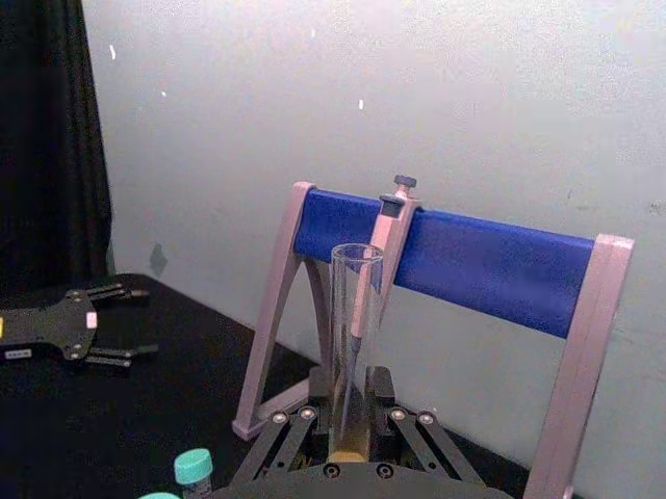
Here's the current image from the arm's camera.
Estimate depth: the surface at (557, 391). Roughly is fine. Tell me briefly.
The surface at (557, 391) lies at roughly 27 centimeters from the camera.
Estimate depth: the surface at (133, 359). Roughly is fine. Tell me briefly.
The surface at (133, 359) lies at roughly 38 centimeters from the camera.
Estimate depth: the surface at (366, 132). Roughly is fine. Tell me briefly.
The surface at (366, 132) lies at roughly 49 centimeters from the camera.
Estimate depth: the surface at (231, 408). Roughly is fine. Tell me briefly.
The surface at (231, 408) lies at roughly 49 centimeters from the camera.
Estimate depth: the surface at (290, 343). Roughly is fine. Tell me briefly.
The surface at (290, 343) lies at roughly 64 centimeters from the camera.
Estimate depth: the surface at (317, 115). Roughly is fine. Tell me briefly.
The surface at (317, 115) lies at roughly 53 centimeters from the camera.
